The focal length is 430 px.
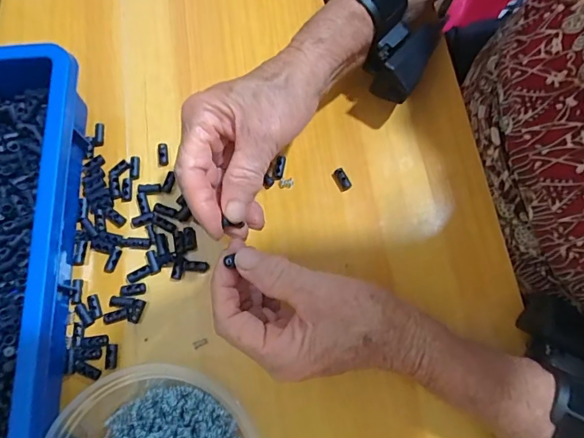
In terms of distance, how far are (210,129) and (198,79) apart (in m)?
0.147

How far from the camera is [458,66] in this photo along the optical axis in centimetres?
47.9

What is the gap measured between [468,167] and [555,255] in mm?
97

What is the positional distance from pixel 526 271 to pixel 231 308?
25.1 centimetres

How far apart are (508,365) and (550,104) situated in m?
0.177

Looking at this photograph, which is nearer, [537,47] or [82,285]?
[537,47]

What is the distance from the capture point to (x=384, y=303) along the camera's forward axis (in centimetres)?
24.7

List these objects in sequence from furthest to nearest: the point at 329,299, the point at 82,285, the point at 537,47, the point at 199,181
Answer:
the point at 82,285, the point at 537,47, the point at 199,181, the point at 329,299

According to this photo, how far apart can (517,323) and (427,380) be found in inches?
3.99

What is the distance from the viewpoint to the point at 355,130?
1.209 ft

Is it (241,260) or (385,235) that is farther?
(385,235)

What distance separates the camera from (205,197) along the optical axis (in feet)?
0.878

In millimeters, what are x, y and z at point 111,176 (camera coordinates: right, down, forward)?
(-153, -36, 361)

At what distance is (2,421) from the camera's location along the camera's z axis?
0.963ft

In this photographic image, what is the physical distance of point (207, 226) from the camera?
270 millimetres

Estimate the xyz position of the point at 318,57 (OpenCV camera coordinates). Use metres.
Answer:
(0.018, -0.112, 0.293)

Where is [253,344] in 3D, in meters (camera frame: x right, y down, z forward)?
(-0.022, 0.071, 0.242)

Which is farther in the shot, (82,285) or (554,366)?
(82,285)

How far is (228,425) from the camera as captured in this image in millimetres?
291

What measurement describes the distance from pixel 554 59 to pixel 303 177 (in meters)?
0.193

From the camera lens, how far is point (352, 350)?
0.239 meters

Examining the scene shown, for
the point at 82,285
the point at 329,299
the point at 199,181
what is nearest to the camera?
the point at 329,299

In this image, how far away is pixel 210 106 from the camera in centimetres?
26.9
